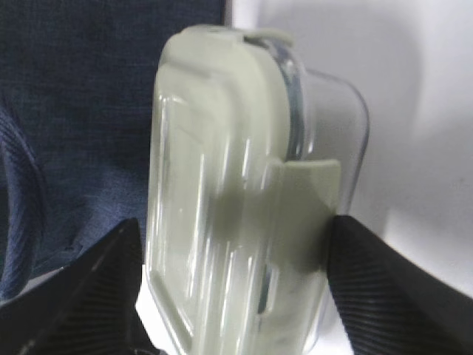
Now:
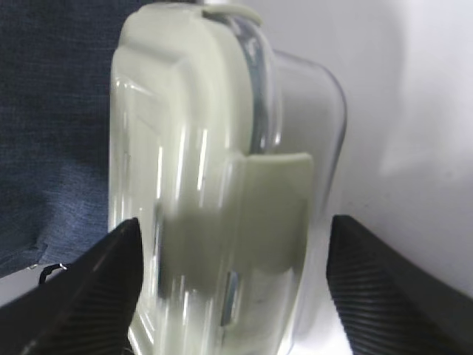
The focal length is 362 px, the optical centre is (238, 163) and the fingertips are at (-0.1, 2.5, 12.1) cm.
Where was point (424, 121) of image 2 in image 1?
[438, 130]
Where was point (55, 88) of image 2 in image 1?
[99, 101]
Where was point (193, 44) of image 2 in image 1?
[235, 64]
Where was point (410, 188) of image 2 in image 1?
[425, 190]
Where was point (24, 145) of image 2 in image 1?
[72, 152]
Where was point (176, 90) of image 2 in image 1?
[218, 106]
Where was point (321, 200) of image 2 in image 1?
[346, 202]
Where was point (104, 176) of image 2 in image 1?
[141, 181]
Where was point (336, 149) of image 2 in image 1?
[360, 155]
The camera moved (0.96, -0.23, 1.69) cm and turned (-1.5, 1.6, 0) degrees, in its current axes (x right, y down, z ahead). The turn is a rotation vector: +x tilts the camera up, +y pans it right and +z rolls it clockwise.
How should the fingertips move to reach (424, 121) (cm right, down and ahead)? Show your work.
In image 1: (438, 130)
Lens distortion: small
Corrected for the turn = (438, 130) rotated by (1.5, -1.6, 0) degrees = (426, 121)
Shift in x = 426 − 424 = 2 px, too small to triangulate
Depth ≈ 11.0 cm
Right of the camera = (x − centre x) × depth ÷ focal length = (424 − 238) × 11.0 ÷ 362 = 5.7 cm
Down from the camera = (y − centre y) × depth ÷ focal length = (121 − 163) × 11.0 ÷ 362 = -1.3 cm
From the fingertips = (right, down, depth) − fingertips = (5.7, -1.3, 11.0) − (-0.1, 2.5, 12.1) = (5.8, -3.8, -1.1) cm
Would closing now pinch that exact spot? no
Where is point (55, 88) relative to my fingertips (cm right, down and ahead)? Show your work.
In image 1: (99, 101)
Lens distortion: small
Corrected for the turn = (99, 101) rotated by (1.5, -1.6, 0) degrees = (87, 90)
Shift in x = 87 − 55 = 32 px
Pixels from centre = 87 − 238 = -151 px
Depth = (focal length × move right − pixels from centre × move ahead) ÷ shift = (362 × 0.96 − (-151) × 1.69) ÷ 32 = (347.52 − (-255.19)) ÷ 32 = 602.71 ÷ 32 = 18.8 cm
Right of the camera = (x − centre x) × depth ÷ focal length = (55 − 238) × 18.8 ÷ 362 = -9.5 cm
Down from the camera = (y − centre y) × depth ÷ focal length = (88 − 163) × 18.8 ÷ 362 = -3.9 cm
From the fingertips = (right, down, depth) − fingertips = (-9.5, -3.9, 18.8) − (-0.1, 2.5, 12.1) = (-9.4, -6.4, 6.7) cm
Would closing now pinch that exact spot? no
